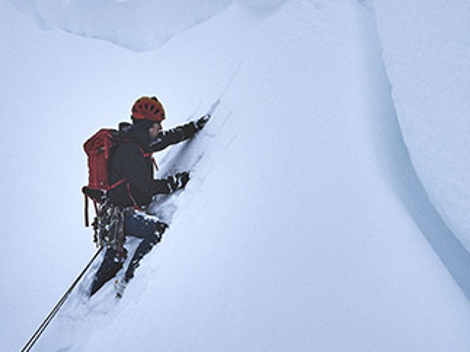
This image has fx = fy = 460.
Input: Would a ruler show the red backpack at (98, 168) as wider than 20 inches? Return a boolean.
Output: False
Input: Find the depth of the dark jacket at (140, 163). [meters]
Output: About 3.613 meters.
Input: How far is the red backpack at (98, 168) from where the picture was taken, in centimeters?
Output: About 367.4 centimeters.
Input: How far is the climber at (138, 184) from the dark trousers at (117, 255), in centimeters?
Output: About 58.4 centimeters.
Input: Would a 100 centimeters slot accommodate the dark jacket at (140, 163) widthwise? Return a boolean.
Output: True
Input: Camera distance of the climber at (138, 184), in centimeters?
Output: About 362.1 centimeters.
